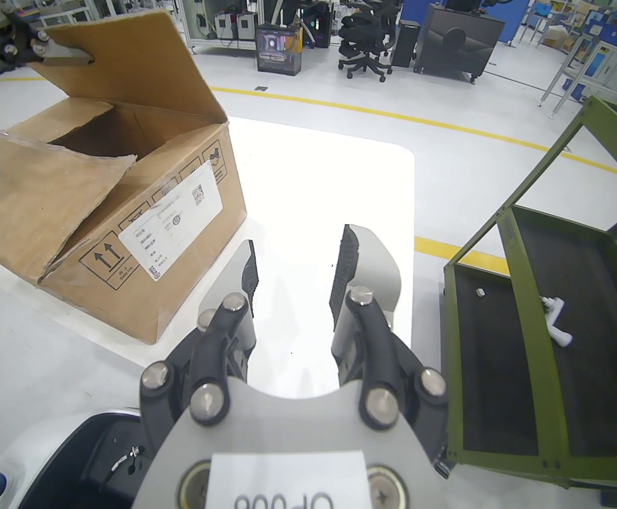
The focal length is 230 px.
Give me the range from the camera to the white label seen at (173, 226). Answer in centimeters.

Depth: 24.4 centimeters.

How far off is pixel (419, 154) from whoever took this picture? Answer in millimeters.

Roughly 1687 millimeters.

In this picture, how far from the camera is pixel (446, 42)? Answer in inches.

Its depth is about 97.5 inches.

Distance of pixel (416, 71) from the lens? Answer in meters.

That's 2.823 meters.

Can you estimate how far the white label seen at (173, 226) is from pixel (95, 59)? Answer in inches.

Around 8.0 inches, point to point.

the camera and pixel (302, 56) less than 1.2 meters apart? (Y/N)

N

